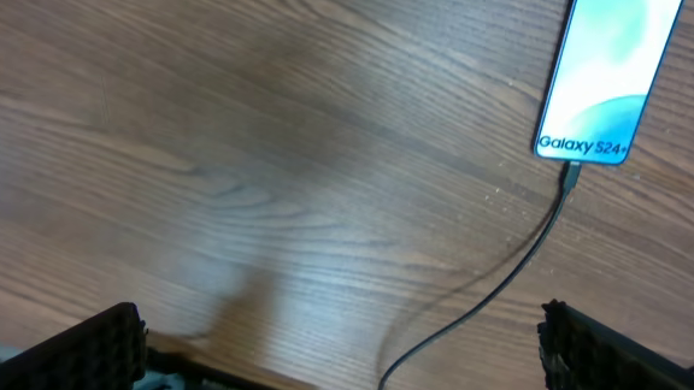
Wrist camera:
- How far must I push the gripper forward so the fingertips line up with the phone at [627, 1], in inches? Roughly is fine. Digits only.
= 9
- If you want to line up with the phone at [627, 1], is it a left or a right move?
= right
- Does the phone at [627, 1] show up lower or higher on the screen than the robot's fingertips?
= higher
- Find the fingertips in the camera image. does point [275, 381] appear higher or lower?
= lower
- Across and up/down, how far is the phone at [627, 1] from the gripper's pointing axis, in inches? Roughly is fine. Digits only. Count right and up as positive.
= 8, 3
